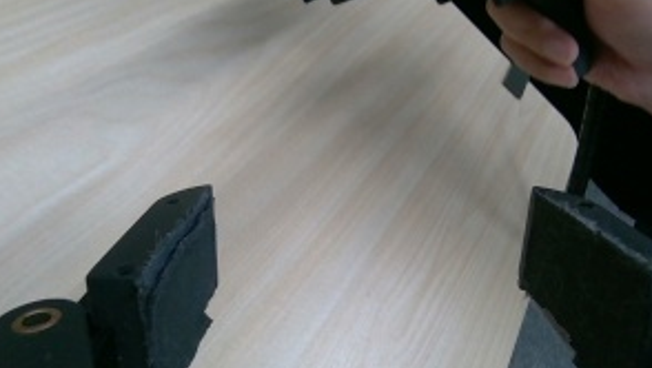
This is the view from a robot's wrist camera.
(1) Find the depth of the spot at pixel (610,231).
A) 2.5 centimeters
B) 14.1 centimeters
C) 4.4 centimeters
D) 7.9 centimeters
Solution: D
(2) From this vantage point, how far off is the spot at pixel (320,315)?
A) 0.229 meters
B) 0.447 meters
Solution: A
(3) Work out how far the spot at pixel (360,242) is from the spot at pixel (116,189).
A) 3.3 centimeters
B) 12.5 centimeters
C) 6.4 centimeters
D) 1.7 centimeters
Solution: B
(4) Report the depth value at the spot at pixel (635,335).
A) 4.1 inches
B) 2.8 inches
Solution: B
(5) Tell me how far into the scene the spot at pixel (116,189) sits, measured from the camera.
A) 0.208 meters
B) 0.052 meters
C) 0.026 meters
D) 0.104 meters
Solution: A
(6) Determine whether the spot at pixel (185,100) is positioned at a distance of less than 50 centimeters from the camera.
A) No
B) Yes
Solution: B
